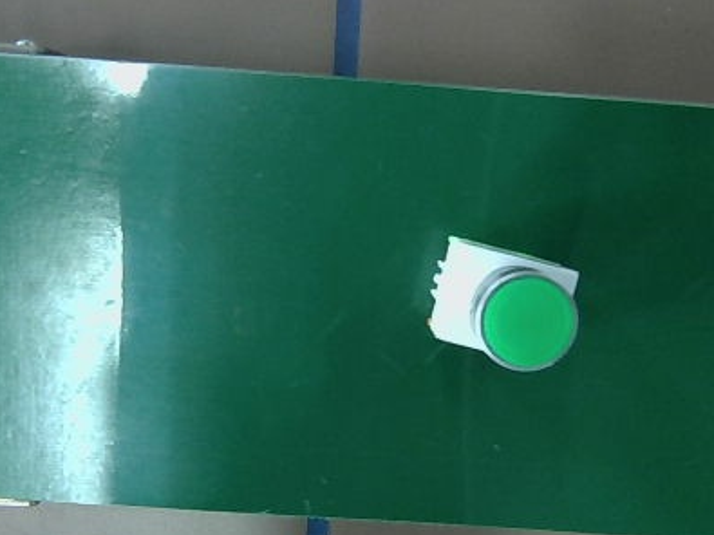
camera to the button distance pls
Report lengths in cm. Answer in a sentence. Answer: I'd say 24.1 centimeters.
